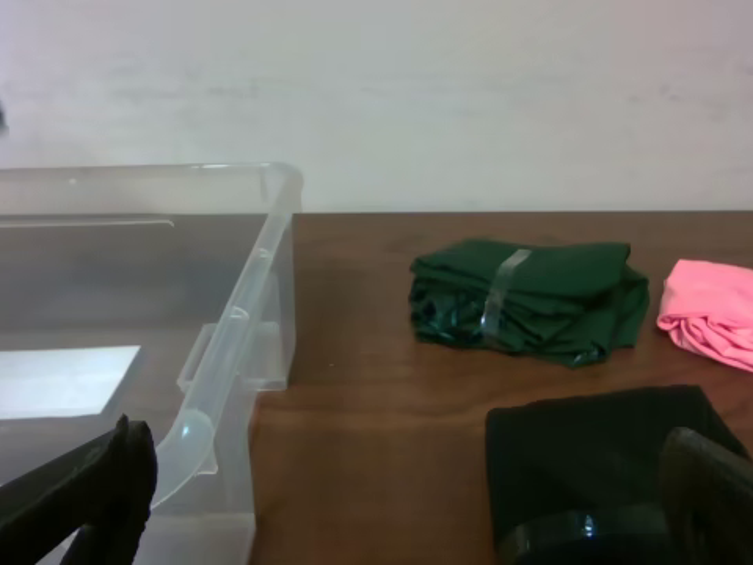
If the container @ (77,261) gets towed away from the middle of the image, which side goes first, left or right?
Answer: left
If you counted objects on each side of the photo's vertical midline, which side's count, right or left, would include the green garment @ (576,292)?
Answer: right
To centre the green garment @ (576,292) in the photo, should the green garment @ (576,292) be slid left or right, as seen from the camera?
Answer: left
